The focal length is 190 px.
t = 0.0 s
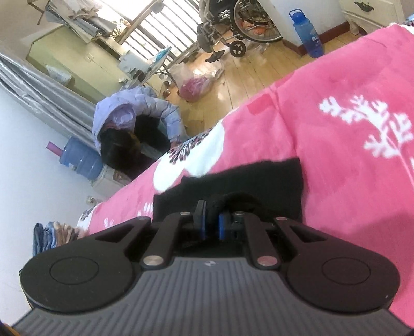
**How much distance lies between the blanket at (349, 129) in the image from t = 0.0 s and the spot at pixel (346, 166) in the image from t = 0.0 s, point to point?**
0.047 m

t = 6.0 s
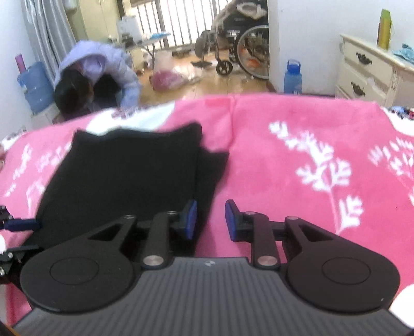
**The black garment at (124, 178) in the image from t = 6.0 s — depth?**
0.209 m

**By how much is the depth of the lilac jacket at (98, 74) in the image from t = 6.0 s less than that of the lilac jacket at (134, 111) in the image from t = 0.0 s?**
0.164 m

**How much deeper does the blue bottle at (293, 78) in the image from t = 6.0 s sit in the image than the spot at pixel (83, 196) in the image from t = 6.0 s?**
0.803 m

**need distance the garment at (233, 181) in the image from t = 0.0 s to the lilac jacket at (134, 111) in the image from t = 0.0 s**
0.849 m

